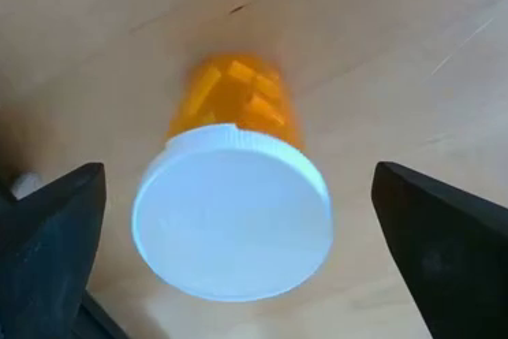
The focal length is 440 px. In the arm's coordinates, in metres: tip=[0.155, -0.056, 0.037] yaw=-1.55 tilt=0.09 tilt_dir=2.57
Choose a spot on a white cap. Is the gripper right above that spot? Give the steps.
White cap: at (232, 227)
Going straight down, the gripper lands at: (236, 185)
Offset right in the image: about -0.001 m
Offset up in the image: about 0.002 m
Image right, in the arm's axes = (cos(yaw), sin(yaw)) = (cos(-1.55), sin(-1.55)) = (0.021, -1.000)
Image up, in the arm's axes = (-sin(yaw), cos(yaw)) = (1.000, 0.021)
Move = offset right * image right + offset up * image up = -0.001 * (0.021, -1.000) + 0.002 * (1.000, 0.021) = (0.002, 0.001) m
Goal = tip + move = (0.155, -0.056) + (0.002, 0.001) = (0.157, -0.055) m
Distance to move = sqrt(0.002^2 + 0.001^2) = 0.002 m
Lined up (within 0.02 m)? 0.002 < 0.02, so yes
